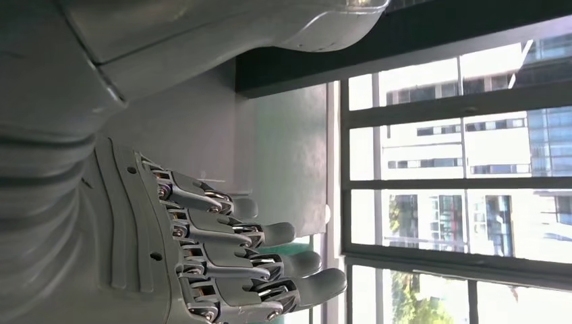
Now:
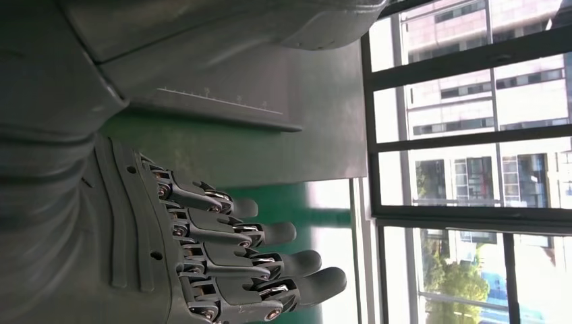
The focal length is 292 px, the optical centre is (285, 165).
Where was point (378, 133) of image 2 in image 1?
[352, 170]
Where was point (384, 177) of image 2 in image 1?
[356, 215]
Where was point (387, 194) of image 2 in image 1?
[358, 232]
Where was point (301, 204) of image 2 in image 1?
hidden
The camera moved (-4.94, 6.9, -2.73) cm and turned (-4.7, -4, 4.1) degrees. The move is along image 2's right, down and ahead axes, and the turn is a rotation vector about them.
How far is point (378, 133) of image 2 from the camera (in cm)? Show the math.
Same point in image 1: (352, 170)
Lens distortion: small
Corrected for the turn = (352, 170) rotated by (4.7, 4, -4.1) degrees = (373, 140)
Disparity in y = 140 − 133 = 7 px, too small to triangulate
Estimated depth ≈ 256.5 cm
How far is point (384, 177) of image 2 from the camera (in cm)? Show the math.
Same point in image 1: (356, 215)
Lens distortion: small
Corrected for the turn = (356, 215) rotated by (4.7, 4, -4.1) degrees = (380, 185)
Disparity in y = 185 − 177 = 8 px, too small to triangulate
Estimated depth ≈ 252.9 cm
